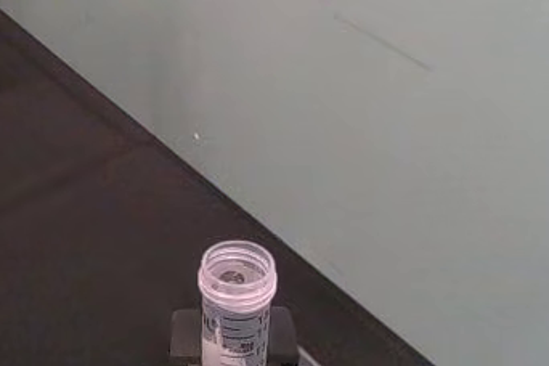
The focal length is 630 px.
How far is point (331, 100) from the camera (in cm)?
74.7
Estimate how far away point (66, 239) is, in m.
0.318
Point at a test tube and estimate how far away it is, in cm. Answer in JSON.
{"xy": [236, 337], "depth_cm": 14.5}
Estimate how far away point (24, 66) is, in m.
0.425
